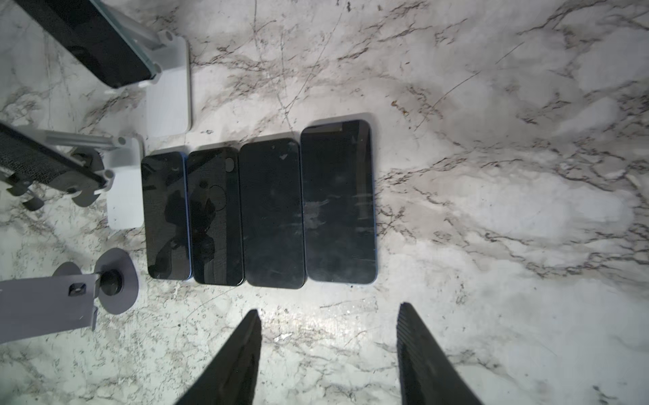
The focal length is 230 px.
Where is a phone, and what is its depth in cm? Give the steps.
Position in the image: (163, 167)
Edges: (162, 154), (170, 279)
Apparent size = sqrt((170 - 162)**2 + (279 - 154)**2) = 125 px
Physical size ~ 14.5 cm
Distance = focal length * physical size / apparent size = 230 * 14.5 / 125 = 26.7 cm
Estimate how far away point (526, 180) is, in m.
0.18
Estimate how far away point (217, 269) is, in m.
0.26
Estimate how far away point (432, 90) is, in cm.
20.5
